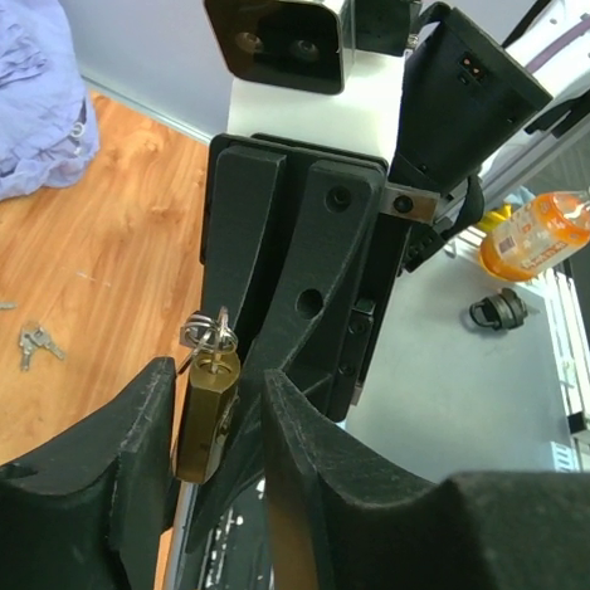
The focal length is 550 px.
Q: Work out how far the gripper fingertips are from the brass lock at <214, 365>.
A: about 0.9 cm
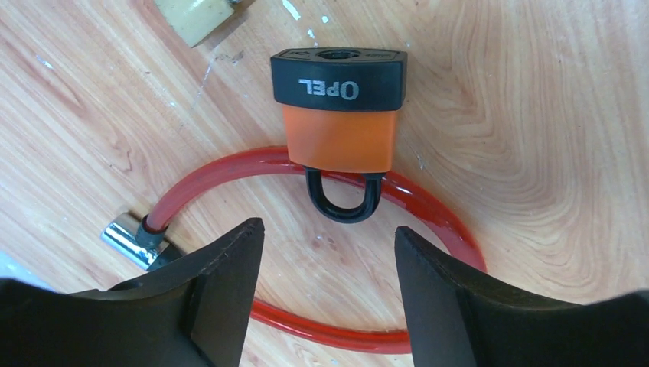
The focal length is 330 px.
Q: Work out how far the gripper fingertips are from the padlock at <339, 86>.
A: about 6.7 cm
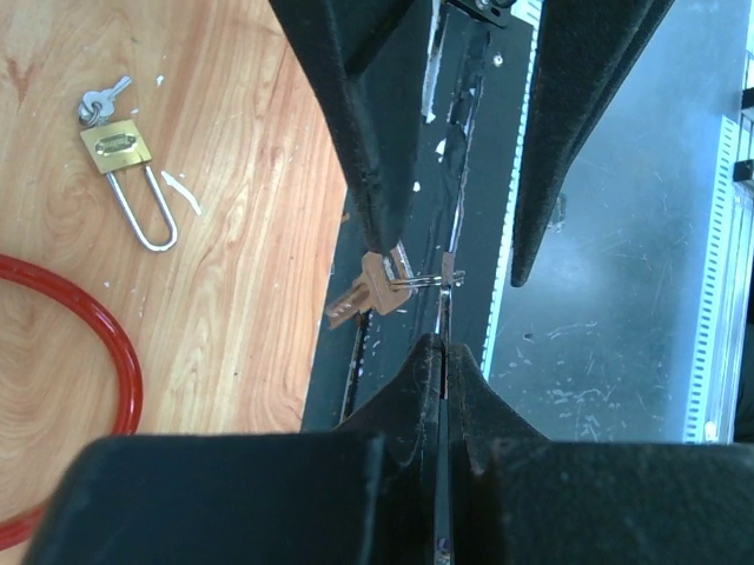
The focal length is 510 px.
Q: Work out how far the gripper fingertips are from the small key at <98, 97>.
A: about 28.7 cm
